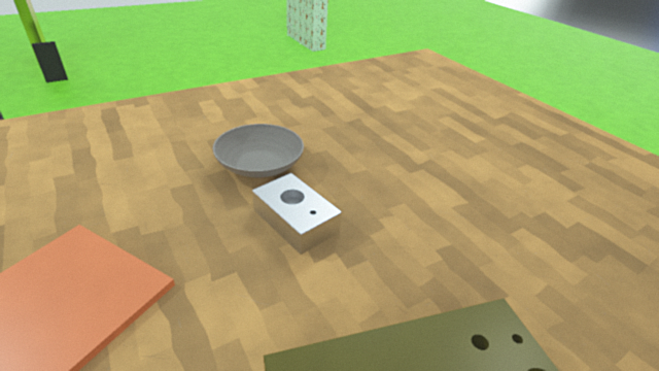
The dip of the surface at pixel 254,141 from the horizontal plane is 38 degrees.
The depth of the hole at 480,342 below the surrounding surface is 1.0cm.
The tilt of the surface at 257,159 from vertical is 90 degrees.
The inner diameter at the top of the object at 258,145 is 9.0cm.
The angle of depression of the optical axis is 37 degrees.
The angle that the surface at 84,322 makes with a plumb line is 90 degrees.
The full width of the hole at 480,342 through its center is 1.0cm.
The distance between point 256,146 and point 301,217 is 14.9cm.
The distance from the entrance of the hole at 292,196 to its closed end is 0.9cm.
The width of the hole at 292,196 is 2.2cm.
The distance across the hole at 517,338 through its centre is 0.7cm.
